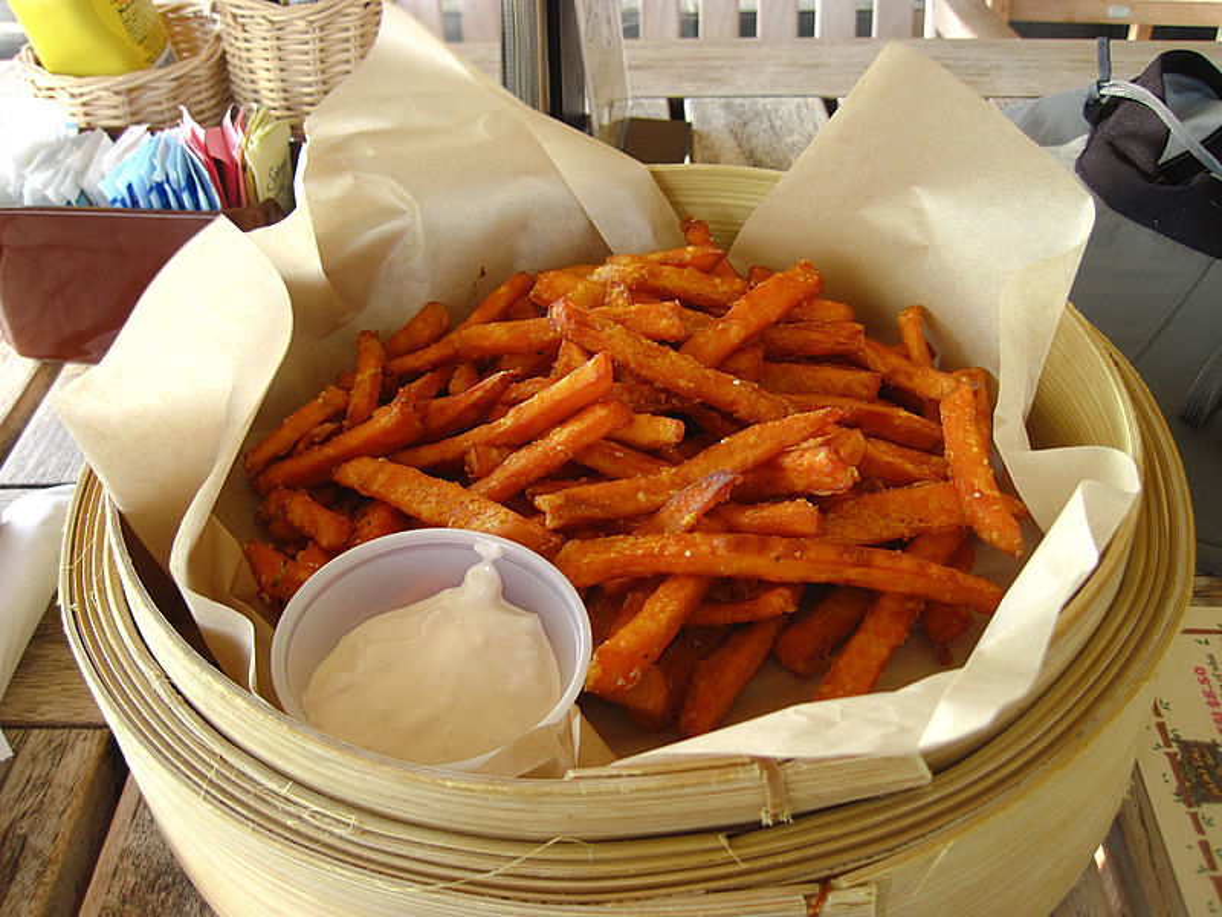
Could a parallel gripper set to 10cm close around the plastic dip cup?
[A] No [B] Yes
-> B
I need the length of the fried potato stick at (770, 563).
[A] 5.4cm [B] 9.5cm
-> B
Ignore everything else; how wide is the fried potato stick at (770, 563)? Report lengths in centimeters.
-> 0.9cm
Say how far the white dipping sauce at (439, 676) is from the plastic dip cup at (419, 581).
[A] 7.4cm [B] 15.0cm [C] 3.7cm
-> C
